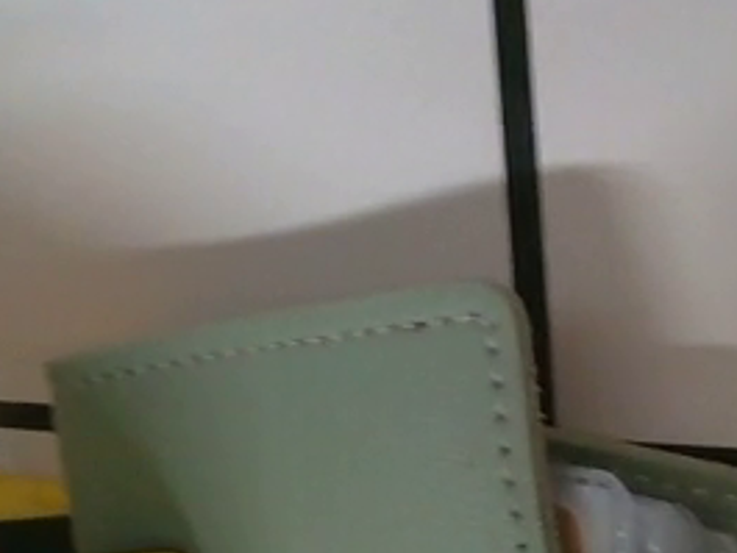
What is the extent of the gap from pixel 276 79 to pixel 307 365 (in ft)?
0.108

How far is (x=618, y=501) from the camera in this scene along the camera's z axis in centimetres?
10.6

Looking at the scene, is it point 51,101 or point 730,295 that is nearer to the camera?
point 730,295

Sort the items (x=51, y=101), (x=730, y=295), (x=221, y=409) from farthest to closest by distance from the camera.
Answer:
(x=51, y=101), (x=221, y=409), (x=730, y=295)

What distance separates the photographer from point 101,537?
0.136 meters

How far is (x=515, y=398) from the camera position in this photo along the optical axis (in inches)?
4.00

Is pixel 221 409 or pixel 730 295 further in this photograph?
pixel 221 409

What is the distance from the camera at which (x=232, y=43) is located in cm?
12.8

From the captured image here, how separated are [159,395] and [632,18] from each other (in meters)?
0.065

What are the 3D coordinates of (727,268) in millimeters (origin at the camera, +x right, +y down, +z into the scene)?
(34, -1, 101)

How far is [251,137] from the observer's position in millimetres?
129

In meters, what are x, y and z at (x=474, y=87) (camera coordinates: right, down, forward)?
(0.011, -0.019, 0.113)

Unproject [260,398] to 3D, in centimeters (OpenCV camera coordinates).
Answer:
(-1.1, 1.3, 11.9)

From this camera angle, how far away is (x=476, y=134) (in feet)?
0.373

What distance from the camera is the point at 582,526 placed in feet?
0.353

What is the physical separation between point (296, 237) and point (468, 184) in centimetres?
2.3

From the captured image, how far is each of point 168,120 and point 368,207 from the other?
0.029m

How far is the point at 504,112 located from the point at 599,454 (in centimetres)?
3.6

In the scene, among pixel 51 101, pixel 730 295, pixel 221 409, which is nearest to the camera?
pixel 730 295

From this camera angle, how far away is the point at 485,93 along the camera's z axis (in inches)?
4.43

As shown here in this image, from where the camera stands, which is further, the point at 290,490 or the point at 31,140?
the point at 31,140

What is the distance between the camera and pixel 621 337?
0.108m
